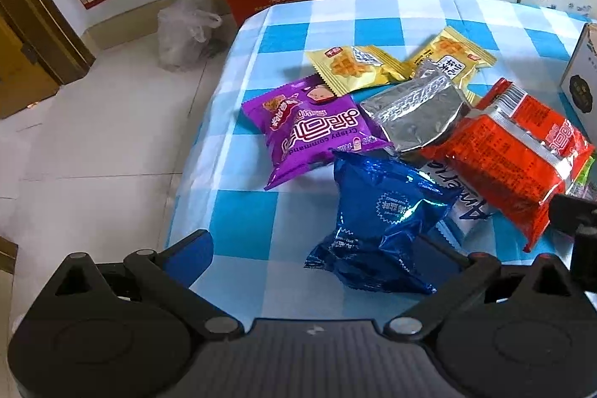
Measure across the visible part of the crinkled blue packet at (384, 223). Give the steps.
Actual span ≈ 8.6 cm
Endpoints: (365, 290), (402, 162)
Span in pixels = √((402 - 365)² + (290 - 162)²) = 133 px
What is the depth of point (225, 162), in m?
0.269
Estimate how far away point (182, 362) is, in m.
0.047
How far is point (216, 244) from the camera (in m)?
0.232
